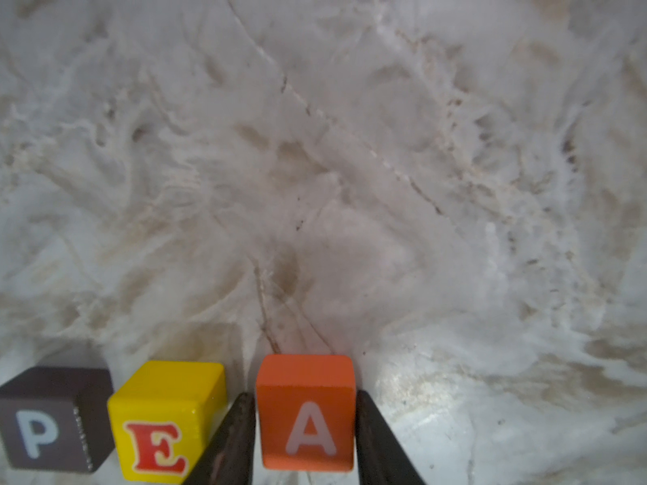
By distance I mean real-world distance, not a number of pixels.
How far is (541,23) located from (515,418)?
111 mm

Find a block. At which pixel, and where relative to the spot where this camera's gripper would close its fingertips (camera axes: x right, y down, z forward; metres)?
(307, 412), offset (0.001, -0.006, -0.014)

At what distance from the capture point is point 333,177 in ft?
0.263

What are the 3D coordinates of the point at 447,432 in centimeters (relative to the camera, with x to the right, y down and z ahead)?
(4.3, 6.3, 9.7)

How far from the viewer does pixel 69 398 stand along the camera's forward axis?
0.260 ft

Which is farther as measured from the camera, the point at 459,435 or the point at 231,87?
the point at 459,435

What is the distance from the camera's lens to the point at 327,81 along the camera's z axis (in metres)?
0.075

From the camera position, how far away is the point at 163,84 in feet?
0.246

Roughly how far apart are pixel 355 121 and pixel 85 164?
81 millimetres

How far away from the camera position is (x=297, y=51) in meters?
0.074

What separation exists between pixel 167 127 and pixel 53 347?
0.281 ft

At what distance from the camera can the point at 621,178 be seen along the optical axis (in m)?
0.081

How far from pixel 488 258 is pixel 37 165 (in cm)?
14.0

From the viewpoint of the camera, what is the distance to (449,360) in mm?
92

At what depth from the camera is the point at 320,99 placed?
7.6cm

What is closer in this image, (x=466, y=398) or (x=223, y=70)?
(x=223, y=70)

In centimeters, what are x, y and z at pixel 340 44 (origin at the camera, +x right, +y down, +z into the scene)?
(0.4, -4.9, 7.4)
